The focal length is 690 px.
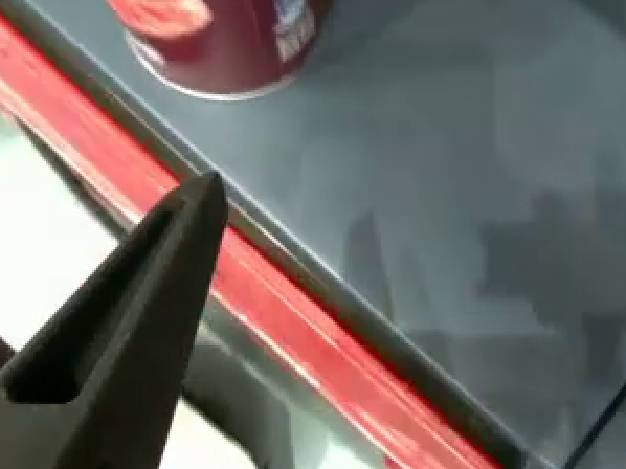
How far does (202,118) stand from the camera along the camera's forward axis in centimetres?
24.1

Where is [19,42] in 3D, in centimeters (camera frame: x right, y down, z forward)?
(-9.9, -6.7, 25.8)

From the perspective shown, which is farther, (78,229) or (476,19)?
(78,229)

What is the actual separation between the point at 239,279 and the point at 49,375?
15.5 cm

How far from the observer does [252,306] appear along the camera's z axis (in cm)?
24.7

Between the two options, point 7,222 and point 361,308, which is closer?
point 361,308

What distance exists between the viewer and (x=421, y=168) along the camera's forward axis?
0.758 feet

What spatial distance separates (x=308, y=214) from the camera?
9.05 inches

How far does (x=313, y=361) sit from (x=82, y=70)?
0.129 meters

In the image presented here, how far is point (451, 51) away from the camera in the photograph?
24.1 centimetres

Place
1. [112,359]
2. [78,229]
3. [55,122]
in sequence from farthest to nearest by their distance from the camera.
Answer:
[78,229] → [55,122] → [112,359]

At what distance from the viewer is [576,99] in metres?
0.234

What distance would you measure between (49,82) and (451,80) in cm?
14.0

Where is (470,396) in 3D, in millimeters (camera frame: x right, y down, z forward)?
(50, 51, 212)

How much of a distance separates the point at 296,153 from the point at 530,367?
10.5 cm

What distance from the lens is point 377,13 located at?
0.810 feet

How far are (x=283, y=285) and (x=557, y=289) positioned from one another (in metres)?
0.090

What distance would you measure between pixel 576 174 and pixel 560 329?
0.055 meters

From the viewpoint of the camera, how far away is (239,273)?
9.37 inches

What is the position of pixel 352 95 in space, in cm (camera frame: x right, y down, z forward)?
(1.5, -4.9, 24.0)

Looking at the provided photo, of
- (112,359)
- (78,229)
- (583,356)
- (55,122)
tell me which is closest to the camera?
(112,359)

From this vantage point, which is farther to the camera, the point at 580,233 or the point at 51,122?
the point at 51,122

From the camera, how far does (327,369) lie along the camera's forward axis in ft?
0.780
